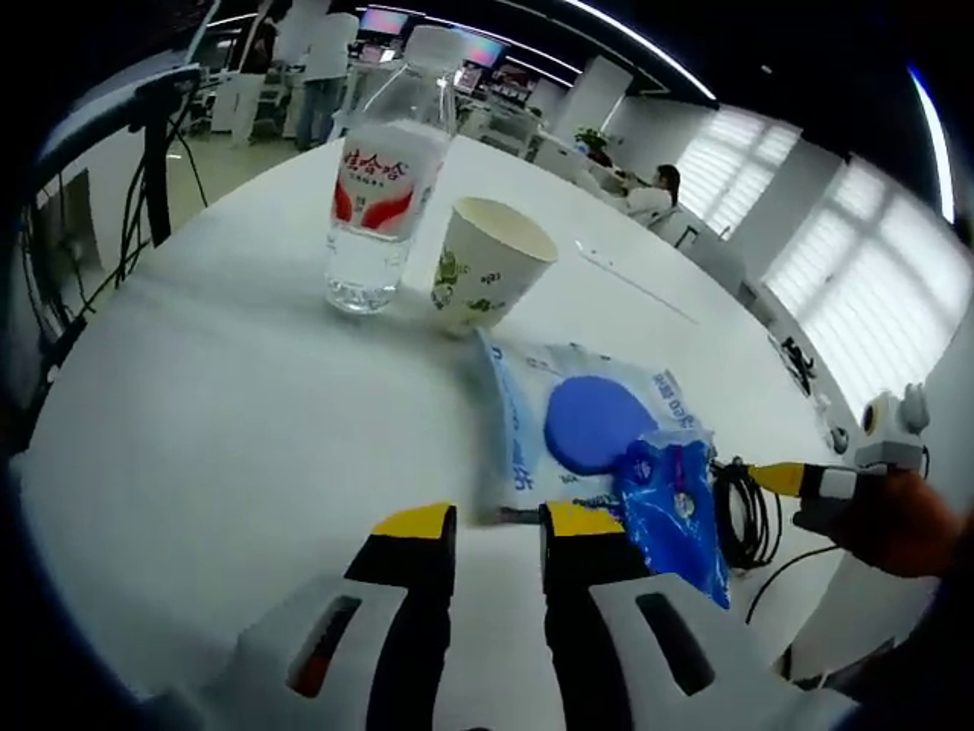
In this shot, the vertical image direction of the paper cup at pixel [495, 255] with respect to the smaller blue tissue packet at pixel [661, 488] is up.
In the image, the smaller blue tissue packet at pixel [661, 488] is, relative to the paper cup at pixel [495, 255], on the right.
